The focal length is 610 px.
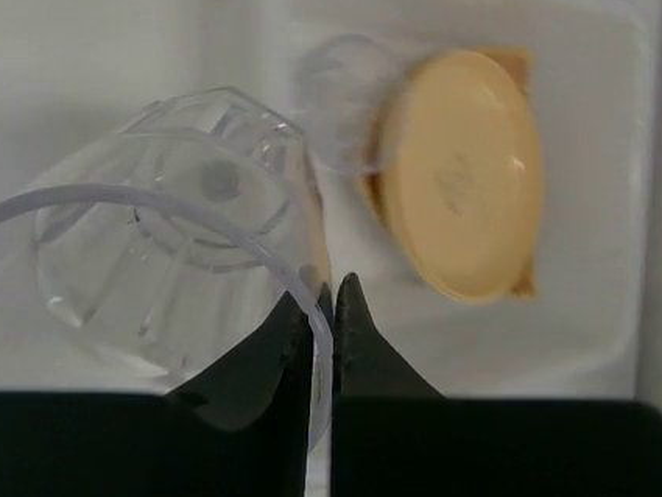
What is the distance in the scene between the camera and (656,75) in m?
0.81

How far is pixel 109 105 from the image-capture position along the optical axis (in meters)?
0.36

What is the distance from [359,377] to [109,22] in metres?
0.33

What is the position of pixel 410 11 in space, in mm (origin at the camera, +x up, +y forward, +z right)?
(174, 437, 58)

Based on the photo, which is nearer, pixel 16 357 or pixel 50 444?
pixel 50 444

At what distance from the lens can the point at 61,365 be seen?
328 millimetres

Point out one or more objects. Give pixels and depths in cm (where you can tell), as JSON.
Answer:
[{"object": "clear glass cup", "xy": [150, 254]}, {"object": "tan plate", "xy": [472, 169], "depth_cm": 51.7}]

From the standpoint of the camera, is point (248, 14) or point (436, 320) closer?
point (248, 14)

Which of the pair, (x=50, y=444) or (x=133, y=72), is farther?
(x=133, y=72)

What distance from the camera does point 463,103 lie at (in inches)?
19.60

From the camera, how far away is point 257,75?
0.30m

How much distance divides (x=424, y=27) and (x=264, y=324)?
0.41 meters

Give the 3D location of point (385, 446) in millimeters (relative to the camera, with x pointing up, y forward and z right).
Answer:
(-10, 33, 3)

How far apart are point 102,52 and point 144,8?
38mm

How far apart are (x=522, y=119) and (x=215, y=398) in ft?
1.70

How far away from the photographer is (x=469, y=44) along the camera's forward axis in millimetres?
503

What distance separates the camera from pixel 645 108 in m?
0.52

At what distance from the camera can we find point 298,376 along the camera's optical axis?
86 millimetres
